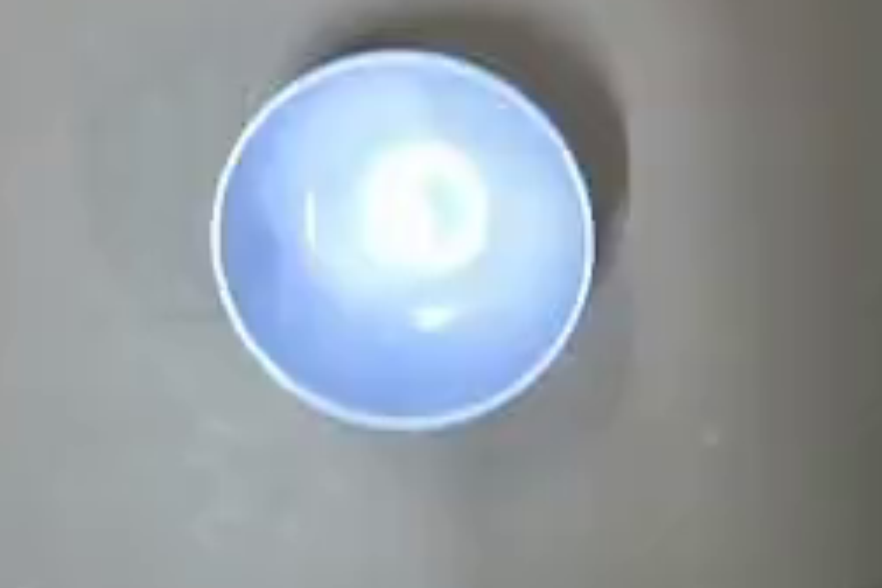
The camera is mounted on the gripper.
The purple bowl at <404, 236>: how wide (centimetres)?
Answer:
Approximately 13.9 centimetres.
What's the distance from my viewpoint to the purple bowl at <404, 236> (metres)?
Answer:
Approximately 0.523 metres.
